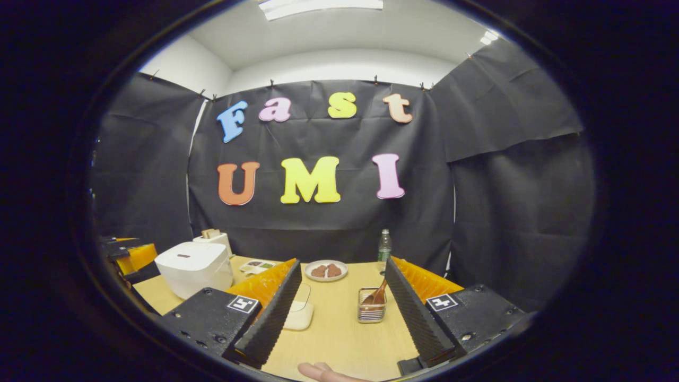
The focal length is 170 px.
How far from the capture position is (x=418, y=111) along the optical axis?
3.411 feet

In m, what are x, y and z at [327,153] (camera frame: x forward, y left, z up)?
(1.033, 0.084, 0.292)

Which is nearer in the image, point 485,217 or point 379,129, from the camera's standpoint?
point 485,217

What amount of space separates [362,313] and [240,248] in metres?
0.89

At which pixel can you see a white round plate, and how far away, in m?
(325,270), 0.734 m

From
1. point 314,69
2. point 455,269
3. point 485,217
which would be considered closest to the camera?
point 485,217

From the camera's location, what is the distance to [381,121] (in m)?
1.04

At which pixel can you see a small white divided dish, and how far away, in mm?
(254, 265), 729 mm

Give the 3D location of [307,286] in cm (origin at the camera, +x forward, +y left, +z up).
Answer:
(59.0, 13.4, -42.3)

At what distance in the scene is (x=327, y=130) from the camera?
3.420 ft

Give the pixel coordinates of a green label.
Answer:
(383, 256)

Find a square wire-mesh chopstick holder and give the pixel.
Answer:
(371, 312)

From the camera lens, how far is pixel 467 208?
2.714 ft

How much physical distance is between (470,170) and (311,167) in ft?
3.23

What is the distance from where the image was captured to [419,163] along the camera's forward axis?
3.292 ft

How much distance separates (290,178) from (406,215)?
751 mm

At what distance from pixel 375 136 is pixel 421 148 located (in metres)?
0.32

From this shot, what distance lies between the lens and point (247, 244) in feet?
3.02

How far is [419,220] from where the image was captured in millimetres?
962

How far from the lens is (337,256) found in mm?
957

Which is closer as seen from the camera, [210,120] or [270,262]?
[270,262]
